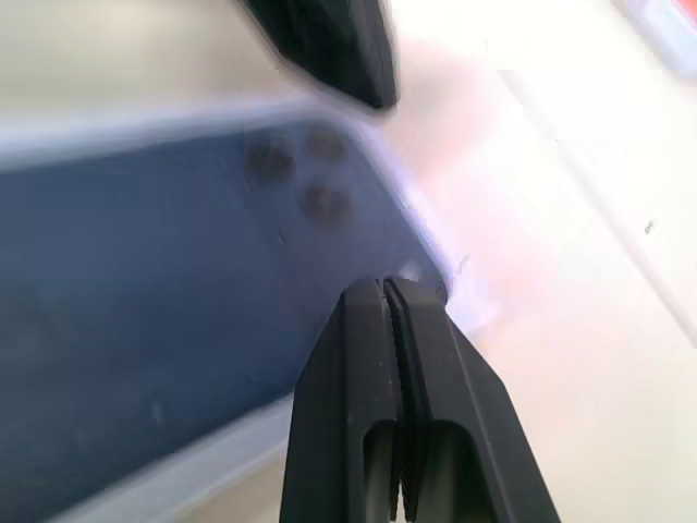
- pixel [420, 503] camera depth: 6.4 cm
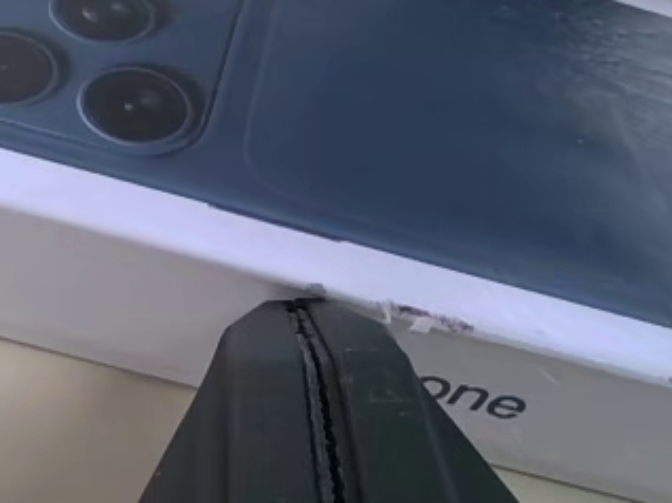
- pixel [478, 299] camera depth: 10.2 cm
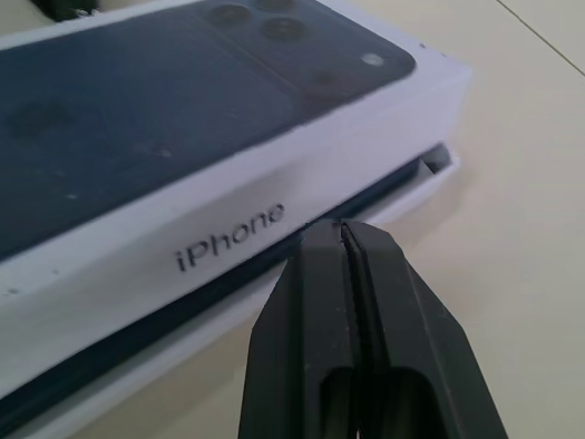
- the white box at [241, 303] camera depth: 10.7 cm
